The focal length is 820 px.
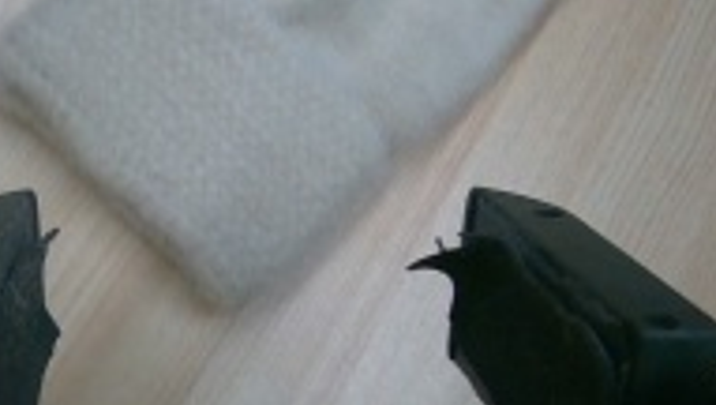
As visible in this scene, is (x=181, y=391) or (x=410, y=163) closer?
(x=181, y=391)

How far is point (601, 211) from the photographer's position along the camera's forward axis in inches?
8.48

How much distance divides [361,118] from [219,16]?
0.122 ft

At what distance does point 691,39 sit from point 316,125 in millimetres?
121

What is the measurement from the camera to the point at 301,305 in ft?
0.585

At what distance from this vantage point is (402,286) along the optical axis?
0.189 metres

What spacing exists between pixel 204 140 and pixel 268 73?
0.068 ft

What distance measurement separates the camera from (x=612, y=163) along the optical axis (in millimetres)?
221

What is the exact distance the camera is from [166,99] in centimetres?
16.2

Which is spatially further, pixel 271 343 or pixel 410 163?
pixel 410 163

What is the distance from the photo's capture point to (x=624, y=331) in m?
0.082

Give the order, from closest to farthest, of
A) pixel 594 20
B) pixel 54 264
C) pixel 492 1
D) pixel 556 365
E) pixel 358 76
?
pixel 556 365
pixel 54 264
pixel 358 76
pixel 492 1
pixel 594 20

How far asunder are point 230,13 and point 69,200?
5.2 cm

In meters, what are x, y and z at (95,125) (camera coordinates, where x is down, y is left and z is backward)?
(-0.015, 0.051, -0.155)

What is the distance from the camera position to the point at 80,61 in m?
0.157

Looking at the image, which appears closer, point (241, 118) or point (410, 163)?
point (241, 118)

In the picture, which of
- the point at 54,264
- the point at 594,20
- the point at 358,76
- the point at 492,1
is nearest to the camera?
the point at 54,264

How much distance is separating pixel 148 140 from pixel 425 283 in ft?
0.237

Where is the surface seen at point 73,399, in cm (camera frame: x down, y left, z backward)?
(3.9, 5.7, -15.4)

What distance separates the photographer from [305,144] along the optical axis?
17.2cm

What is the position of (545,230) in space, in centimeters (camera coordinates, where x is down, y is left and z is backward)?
(0.4, -2.2, -10.3)

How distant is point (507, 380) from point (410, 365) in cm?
8.5

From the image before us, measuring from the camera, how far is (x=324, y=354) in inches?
6.97
